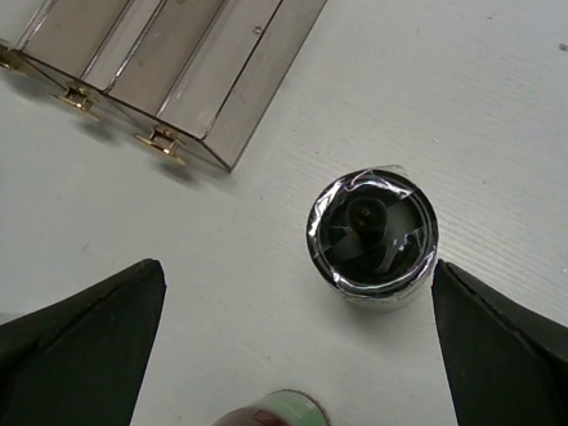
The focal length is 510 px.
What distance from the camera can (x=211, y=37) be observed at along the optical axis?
0.407 metres

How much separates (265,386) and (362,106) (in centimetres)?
20.7

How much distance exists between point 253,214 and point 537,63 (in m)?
0.227

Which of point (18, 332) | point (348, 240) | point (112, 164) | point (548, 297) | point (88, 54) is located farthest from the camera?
point (88, 54)

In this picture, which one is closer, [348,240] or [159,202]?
[348,240]

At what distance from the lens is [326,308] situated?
1.105 ft

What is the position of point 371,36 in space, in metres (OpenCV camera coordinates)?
(0.066, -0.132, 0.376)

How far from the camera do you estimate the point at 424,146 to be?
0.347 metres

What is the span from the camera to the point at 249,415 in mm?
236

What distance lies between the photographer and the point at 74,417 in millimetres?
100

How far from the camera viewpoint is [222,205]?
14.63 inches

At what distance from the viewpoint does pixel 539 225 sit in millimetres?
317

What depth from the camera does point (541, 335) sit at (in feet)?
0.285

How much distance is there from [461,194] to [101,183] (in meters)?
0.269

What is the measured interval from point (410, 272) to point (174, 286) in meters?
0.198

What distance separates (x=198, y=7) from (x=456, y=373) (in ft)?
1.237

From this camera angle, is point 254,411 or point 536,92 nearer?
point 254,411

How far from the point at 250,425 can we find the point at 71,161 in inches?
10.87

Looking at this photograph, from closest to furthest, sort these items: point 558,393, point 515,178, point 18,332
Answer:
point 558,393 < point 18,332 < point 515,178

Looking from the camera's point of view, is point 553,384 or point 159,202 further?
point 159,202

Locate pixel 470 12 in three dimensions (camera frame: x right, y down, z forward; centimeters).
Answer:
(13.7, -14.8, 36.2)

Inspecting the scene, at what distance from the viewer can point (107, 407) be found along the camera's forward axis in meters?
0.114

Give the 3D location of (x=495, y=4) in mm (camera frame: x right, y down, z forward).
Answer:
(155, -153, 359)
